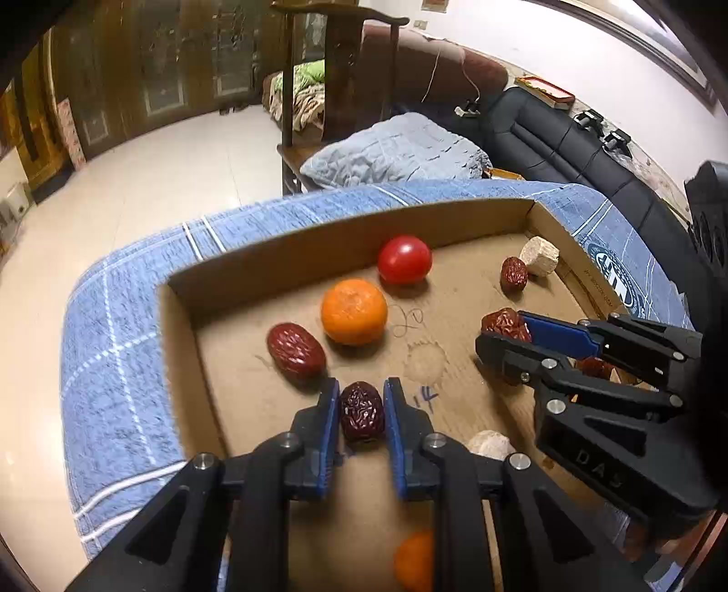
The camera sees the point at <547, 398> at a depth of 3.1 inches.
The point at <179, 165> has a depth from the camera of 57.5 inches.
The camera sees the point at <466, 297> at a depth of 6.8 inches.
The point at <378, 88> has a depth from the camera of 28.0 inches.
